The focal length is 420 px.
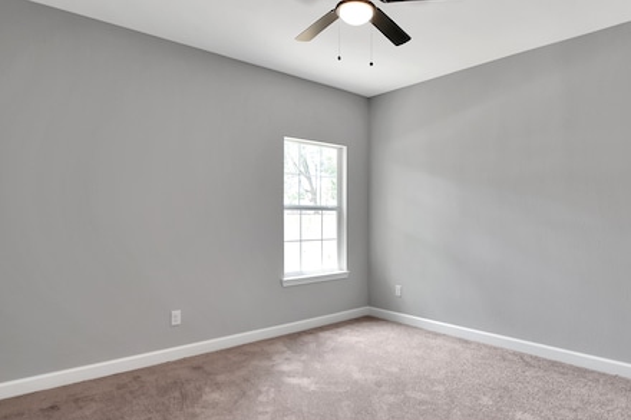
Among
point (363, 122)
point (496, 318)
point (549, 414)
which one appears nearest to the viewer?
point (549, 414)

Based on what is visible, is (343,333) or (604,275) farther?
(343,333)

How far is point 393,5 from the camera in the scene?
274cm

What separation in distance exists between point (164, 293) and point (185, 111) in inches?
59.4

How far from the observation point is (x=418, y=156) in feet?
14.3

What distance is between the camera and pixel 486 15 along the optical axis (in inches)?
112

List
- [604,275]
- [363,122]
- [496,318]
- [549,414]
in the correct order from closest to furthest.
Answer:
[549,414], [604,275], [496,318], [363,122]

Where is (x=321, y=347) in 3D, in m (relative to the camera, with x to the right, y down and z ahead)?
(0.07, 1.22, 3.73)

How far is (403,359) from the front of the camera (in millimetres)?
3382

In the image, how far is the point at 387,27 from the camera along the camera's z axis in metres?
2.45

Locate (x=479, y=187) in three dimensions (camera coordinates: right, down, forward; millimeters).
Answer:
(1543, -213, 3796)

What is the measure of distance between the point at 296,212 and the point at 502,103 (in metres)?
2.27

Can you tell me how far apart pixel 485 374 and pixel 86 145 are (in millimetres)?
3342

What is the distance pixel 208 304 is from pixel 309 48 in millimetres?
2343

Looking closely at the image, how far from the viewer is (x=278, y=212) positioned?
13.8ft

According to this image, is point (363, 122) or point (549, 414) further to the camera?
point (363, 122)

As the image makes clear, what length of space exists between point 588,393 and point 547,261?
3.44 ft

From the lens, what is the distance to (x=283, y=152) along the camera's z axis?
13.8 feet

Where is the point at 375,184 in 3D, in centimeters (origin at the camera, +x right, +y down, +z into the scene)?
(71, -30, 486)

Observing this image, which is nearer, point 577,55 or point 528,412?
point 528,412

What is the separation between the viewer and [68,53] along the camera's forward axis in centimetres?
313

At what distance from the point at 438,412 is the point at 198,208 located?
2.45 metres

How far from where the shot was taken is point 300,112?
4358 mm
